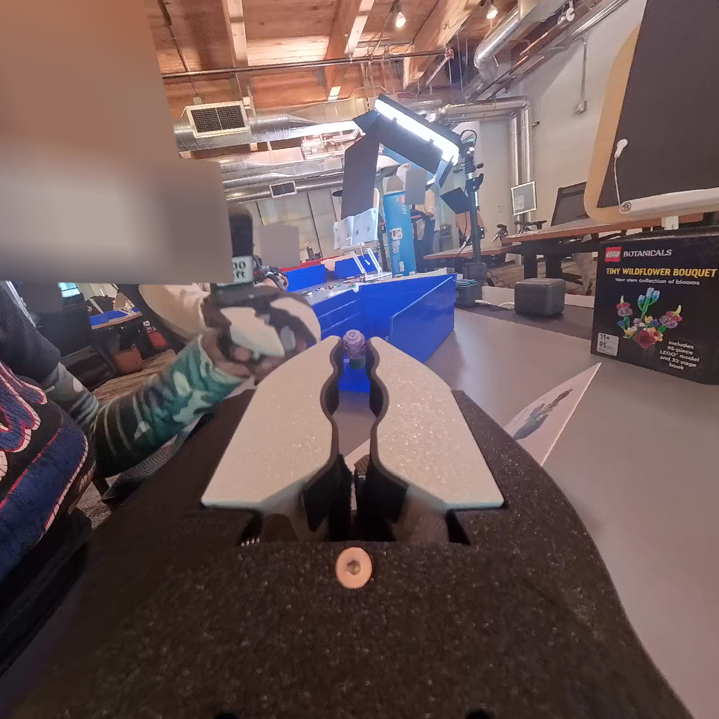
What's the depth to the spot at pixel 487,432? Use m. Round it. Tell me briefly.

Estimated at 0.08 meters.

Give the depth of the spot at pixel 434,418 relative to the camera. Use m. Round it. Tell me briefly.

It's roughly 0.08 meters from the lens.

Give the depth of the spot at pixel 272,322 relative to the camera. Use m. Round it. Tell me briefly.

I'd say 0.29 meters.

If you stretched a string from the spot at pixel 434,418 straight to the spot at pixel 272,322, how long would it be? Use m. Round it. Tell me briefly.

Estimated: 0.24 meters.

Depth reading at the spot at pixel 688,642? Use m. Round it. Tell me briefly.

Around 0.13 meters.

